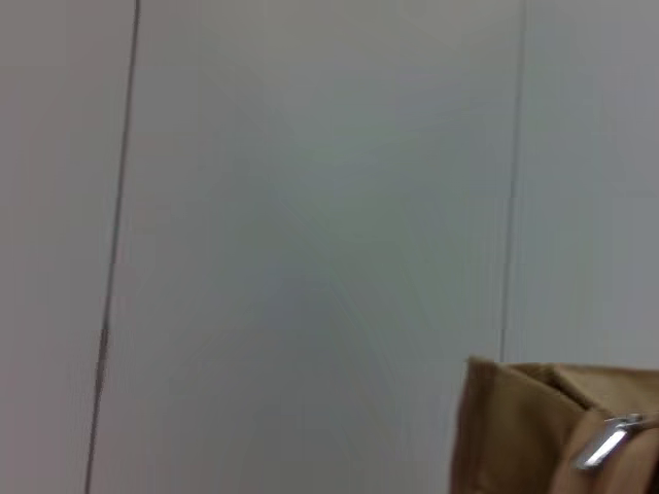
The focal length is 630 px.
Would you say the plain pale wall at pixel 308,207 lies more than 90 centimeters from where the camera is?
no
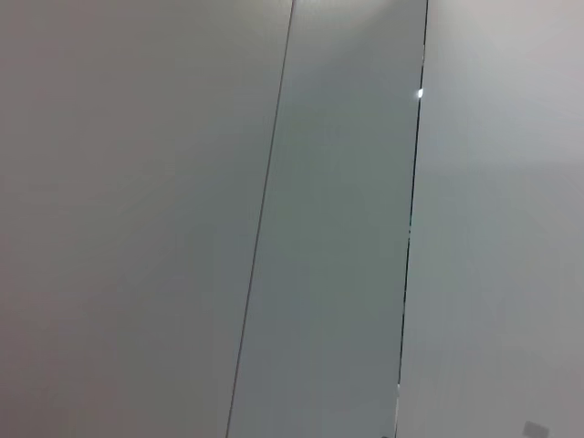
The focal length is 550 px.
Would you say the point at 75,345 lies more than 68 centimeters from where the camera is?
no
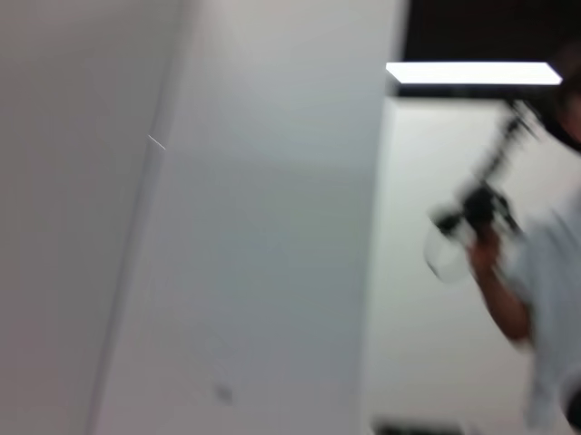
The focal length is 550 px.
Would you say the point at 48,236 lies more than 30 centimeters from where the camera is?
yes
